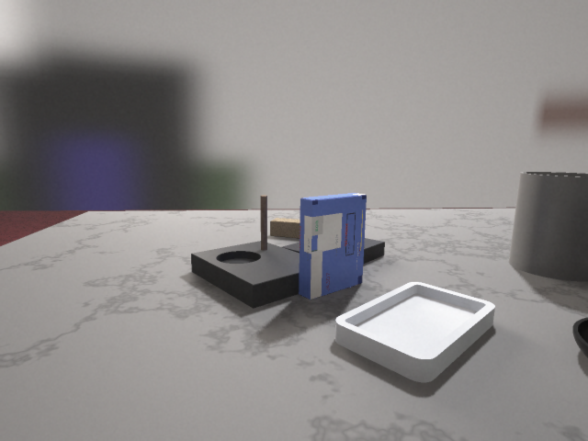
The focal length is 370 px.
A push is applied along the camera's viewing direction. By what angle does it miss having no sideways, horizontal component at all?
79 degrees

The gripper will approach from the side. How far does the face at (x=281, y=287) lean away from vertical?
0 degrees

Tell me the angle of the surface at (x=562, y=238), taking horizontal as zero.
90 degrees

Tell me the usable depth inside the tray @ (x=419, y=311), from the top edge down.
8 mm

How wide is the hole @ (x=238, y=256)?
43 mm

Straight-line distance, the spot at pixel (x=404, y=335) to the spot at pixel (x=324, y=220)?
109 mm

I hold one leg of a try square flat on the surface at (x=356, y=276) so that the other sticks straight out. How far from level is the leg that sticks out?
0 degrees

